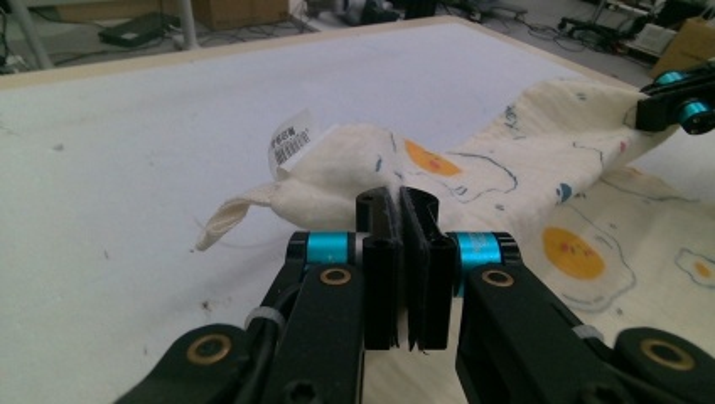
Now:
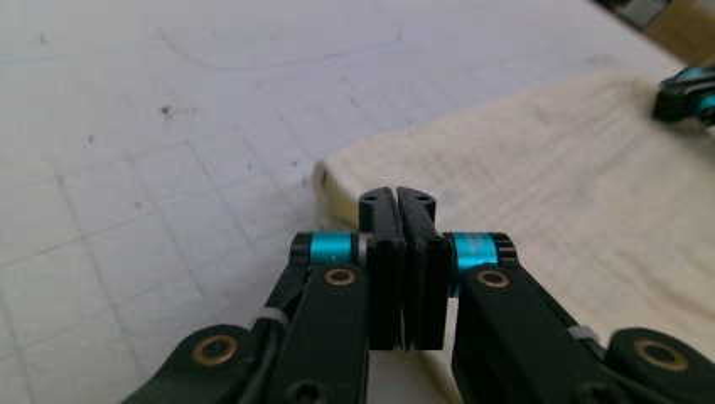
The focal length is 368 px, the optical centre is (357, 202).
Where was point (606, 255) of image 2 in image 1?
hidden
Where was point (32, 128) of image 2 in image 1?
[99, 349]
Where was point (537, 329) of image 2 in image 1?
on the gripper
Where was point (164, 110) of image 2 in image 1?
[204, 303]
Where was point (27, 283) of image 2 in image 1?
out of view
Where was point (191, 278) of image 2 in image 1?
out of view
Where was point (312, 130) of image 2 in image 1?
hidden
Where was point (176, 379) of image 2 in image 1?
on the gripper
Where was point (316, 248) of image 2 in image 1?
on the gripper
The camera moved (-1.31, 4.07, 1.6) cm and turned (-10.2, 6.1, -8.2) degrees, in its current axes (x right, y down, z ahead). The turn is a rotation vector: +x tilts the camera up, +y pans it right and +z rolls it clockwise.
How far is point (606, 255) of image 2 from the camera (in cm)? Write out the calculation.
Same point in image 1: hidden, so can't triangulate
Estimated depth ≈ 17.1 cm
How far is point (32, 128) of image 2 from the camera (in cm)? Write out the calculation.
Same point in image 1: (99, 349)
Lens distortion: small
With the camera's turn undone = (99, 349) rotated by (10.2, -6.1, 8.2) degrees = (35, 245)
Disparity in y = 245 − 128 = 117 px
Pixels from centre = 245 − 202 = 43 px
Depth = (focal length × move down − pixels from centre × move ahead) ÷ disparity = (368 × 4.07 − 43 × 1.6) ÷ 117 = (1497.76 − 68.8) ÷ 117 = 1428.96 ÷ 117 = 12.2 cm
